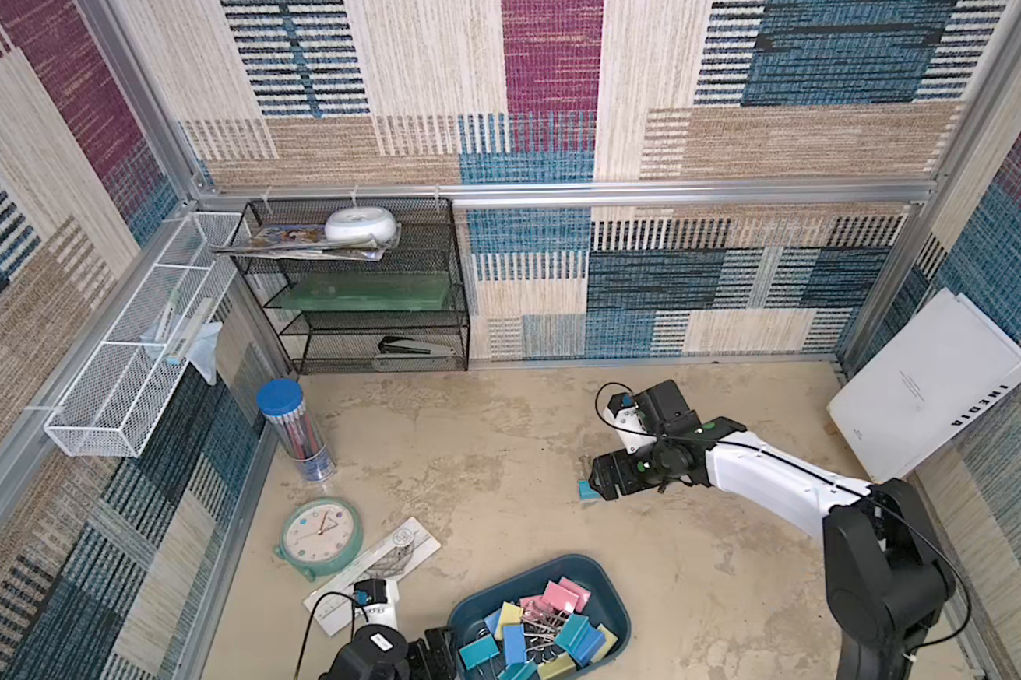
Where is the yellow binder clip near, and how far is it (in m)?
(553, 669), 0.834 m
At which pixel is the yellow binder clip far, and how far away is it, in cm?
(511, 614), 84.7 cm
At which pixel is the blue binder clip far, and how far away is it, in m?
(515, 639), 0.827 m
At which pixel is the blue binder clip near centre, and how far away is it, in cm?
(586, 649), 82.0 cm
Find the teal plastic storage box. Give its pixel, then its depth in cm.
(520, 639), 82.5 cm
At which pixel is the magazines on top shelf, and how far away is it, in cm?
(299, 241), 93.7 cm
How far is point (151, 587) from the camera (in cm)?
84.6
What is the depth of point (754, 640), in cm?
87.7
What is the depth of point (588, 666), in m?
0.825
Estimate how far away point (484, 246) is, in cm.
105.4
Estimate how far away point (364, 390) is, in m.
1.191
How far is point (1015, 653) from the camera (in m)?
0.853
